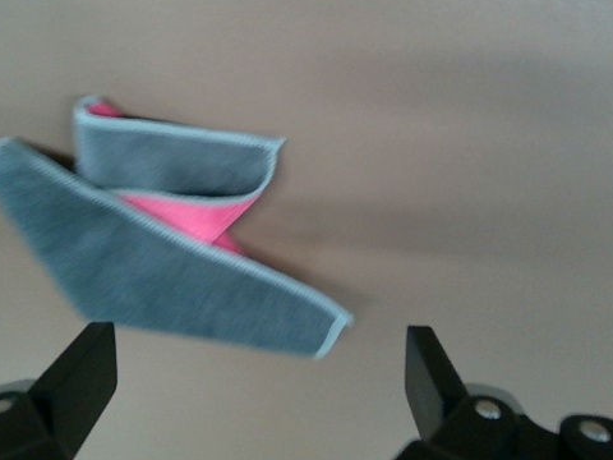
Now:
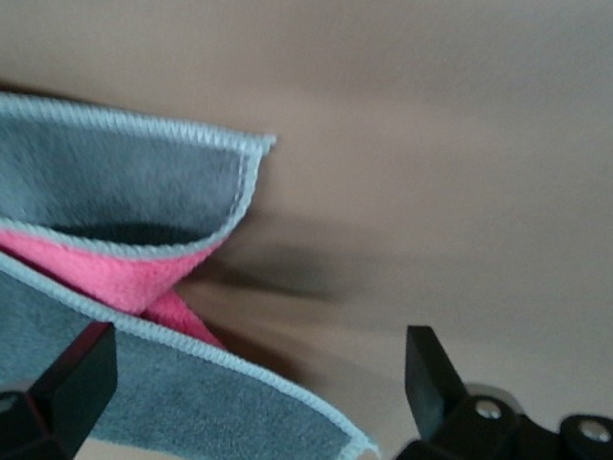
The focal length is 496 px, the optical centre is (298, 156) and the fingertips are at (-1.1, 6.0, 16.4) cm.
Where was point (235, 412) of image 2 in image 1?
[267, 307]
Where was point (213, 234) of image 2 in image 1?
[253, 192]
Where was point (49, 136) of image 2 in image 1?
[162, 142]
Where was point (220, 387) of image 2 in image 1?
[257, 291]
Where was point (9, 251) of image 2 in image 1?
[141, 206]
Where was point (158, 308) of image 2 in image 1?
[224, 237]
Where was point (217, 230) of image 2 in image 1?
[255, 190]
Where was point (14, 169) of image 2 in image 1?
[145, 160]
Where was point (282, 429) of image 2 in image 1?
[295, 317]
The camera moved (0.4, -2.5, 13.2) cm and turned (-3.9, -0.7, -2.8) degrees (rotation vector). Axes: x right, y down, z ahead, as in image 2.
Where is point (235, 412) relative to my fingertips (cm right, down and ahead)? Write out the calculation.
Match in image 1: (267, 307)
Lens distortion: small
Corrected for the turn = (267, 307) rotated by (3.9, 0.7, 2.8) degrees = (267, 269)
Shift in y = 269 - 412 = -143 px
Pixels from centre = 269 - 156 = 113 px
Depth = (focal length * move down - pixels from centre * move ahead) / shift = (496 * (-2.5) - 113 * 13.2) / (-143) = (-1240 - 1491.6) / (-143) = -2731.6 / (-143) = 19.1 cm
Right of the camera = (x - centre x) * depth / focal length = (235 - 298) * 19.1 / 496 = -2.4 cm
Down from the camera = (y - centre y) * depth / focal length = (412 - 156) * 19.1 / 496 = 9.9 cm
From the fingertips = (right, down, depth) - fingertips = (-2.4, 9.9, 19.1) - (-1.1, 6.0, 16.4) = (-1.3, 3.9, 2.7) cm
Between the fingers? no
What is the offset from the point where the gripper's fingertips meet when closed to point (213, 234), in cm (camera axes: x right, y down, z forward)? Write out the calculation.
Match in image 1: (253, 192)
Lens distortion: small
Corrected for the turn = (253, 192) rotated by (3.9, 0.7, 2.8) degrees = (258, 156)
Shift in y = 156 - 234 = -78 px
Pixels from centre = 156 - 156 = 0 px
Depth = (focal length * move down - pixels from centre * move ahead) / shift = (496 * (-2.5) - 0 * 13.2) / (-78) = (-1240 - 0) / (-78) = -1240 / (-78) = 15.9 cm
Right of the camera = (x - centre x) * depth / focal length = (213 - 298) * 15.9 / 496 = -2.7 cm
Down from the camera = (y - centre y) * depth / focal length = (234 - 156) * 15.9 / 496 = 2.5 cm
From the fingertips = (right, down, depth) - fingertips = (-2.7, 2.5, 15.9) - (-1.1, 6.0, 16.4) = (-1.6, -3.5, -0.5) cm
Between the fingers? no
